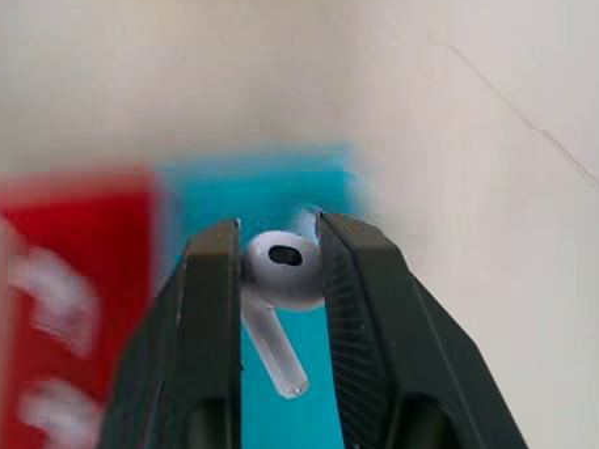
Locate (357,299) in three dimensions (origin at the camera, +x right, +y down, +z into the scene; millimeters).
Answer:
(8, 10, 72)

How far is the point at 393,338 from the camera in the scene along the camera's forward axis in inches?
2.56

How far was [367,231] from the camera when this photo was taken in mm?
85

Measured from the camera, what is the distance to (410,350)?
64mm

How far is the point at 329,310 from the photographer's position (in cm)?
8.7

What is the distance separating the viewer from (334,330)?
84mm

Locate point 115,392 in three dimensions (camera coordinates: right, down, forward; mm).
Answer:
(-22, 20, 61)

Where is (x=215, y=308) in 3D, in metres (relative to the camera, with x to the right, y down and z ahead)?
(-0.011, 0.011, 0.067)

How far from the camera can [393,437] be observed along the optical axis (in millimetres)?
64

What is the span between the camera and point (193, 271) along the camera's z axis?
7.2 centimetres

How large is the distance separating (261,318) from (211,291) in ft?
0.137

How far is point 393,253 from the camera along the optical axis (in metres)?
0.077

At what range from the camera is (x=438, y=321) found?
0.069 metres
